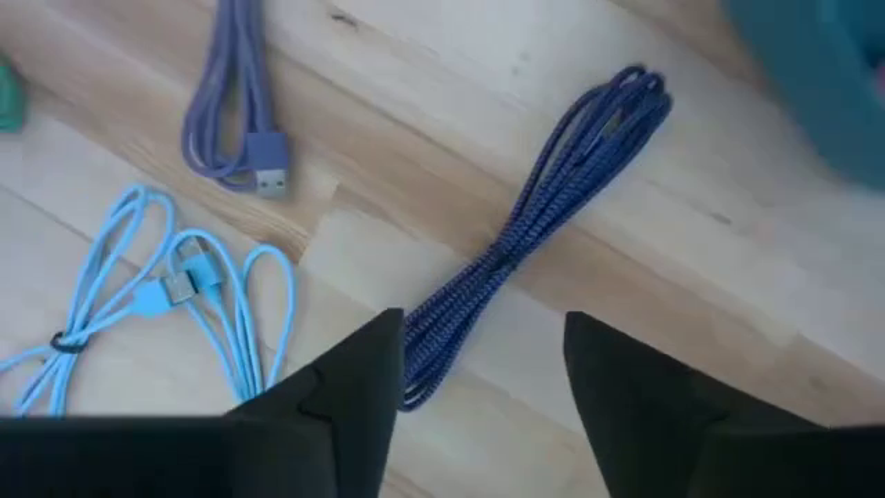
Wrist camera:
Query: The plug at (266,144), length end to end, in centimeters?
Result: Around 2.6 cm long.
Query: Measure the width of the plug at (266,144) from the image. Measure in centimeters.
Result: roughly 1.6 cm
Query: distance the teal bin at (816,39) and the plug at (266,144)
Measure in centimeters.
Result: Best guess: 18.2 cm.
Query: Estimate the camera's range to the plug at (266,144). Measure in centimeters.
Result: 18.2 cm.
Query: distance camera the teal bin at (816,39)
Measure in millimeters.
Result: 120 mm from the camera.
